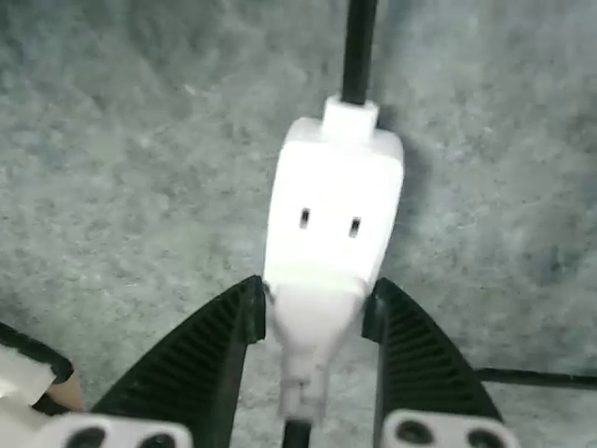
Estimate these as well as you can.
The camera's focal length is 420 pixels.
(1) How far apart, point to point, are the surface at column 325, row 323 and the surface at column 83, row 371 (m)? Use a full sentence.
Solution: The distance of the surface at column 325, row 323 from the surface at column 83, row 371 is about 0.14 metres.
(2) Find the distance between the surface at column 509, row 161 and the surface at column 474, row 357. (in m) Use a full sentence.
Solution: The distance from the surface at column 509, row 161 to the surface at column 474, row 357 is 0.07 metres.
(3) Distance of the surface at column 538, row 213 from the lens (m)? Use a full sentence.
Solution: The camera is separated from the surface at column 538, row 213 by 0.11 metres.
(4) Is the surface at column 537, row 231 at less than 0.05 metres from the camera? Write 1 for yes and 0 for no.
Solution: 0
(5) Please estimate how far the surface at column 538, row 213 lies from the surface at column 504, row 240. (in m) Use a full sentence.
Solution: The surface at column 538, row 213 and the surface at column 504, row 240 are 0.01 metres apart.
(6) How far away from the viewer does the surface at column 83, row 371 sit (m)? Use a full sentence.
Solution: The distance between the lens and the surface at column 83, row 371 is 0.19 metres.
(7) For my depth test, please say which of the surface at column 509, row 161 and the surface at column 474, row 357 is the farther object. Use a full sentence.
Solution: Of the surface at column 509, row 161 and the surface at column 474, row 357, the one sitting further away is the surface at column 474, row 357.
